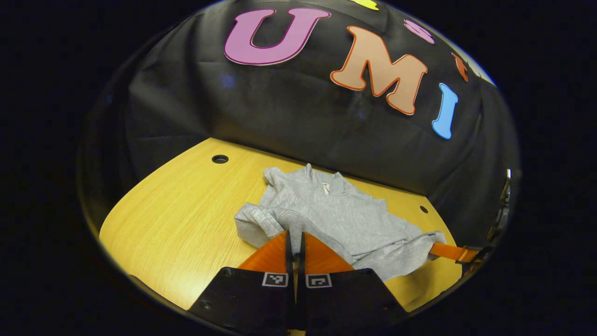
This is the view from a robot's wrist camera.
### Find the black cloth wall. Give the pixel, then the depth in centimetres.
(289, 107), 39.8 cm

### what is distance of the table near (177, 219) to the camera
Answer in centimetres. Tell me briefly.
19.1 cm.

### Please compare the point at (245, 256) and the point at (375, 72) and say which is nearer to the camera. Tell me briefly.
Should be the point at (245, 256).

